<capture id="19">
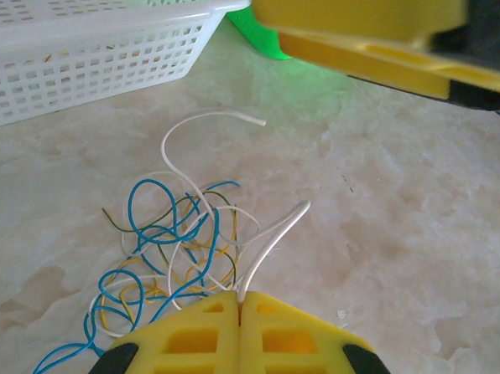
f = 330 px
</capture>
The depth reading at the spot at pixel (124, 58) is 0.242 meters.
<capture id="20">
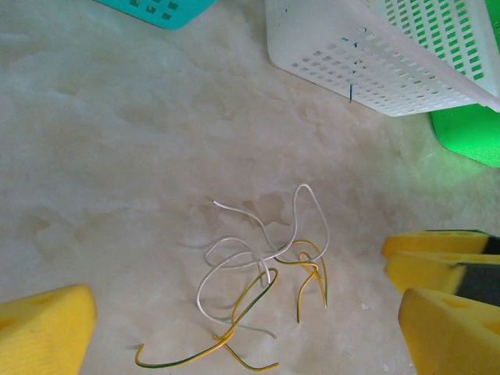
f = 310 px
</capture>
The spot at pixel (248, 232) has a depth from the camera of 0.224 meters.
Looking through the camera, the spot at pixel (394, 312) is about 0.289 meters away.
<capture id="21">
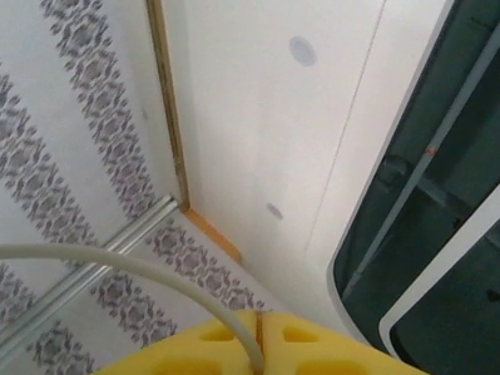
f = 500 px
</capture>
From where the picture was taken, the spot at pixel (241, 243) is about 4.575 meters away.
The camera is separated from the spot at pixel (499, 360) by 3.566 meters.
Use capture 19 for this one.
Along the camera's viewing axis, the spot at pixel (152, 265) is 0.228 meters out.
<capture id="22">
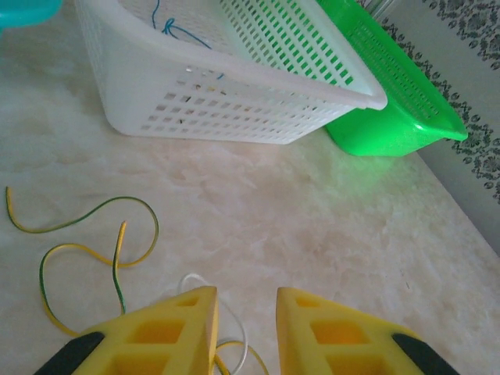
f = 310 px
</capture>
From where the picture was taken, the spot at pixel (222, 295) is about 0.201 meters away.
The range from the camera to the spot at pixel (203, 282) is 0.199 meters.
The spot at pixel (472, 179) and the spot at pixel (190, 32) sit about 0.591 meters from each other.
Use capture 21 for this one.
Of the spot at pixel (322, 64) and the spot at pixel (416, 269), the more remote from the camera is the spot at pixel (416, 269).
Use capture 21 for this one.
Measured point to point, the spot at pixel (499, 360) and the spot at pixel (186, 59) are 3.018 meters apart.
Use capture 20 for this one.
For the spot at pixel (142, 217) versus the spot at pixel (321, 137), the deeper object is the spot at pixel (321, 137).
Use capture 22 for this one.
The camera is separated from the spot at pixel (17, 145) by 0.183 meters.
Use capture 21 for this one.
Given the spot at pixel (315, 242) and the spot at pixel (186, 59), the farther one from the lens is the spot at pixel (315, 242).
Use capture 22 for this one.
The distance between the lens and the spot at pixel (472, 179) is 0.600 meters.
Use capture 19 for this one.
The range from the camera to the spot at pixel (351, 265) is 0.278 meters.
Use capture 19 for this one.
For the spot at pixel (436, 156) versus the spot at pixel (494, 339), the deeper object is the spot at pixel (436, 156).
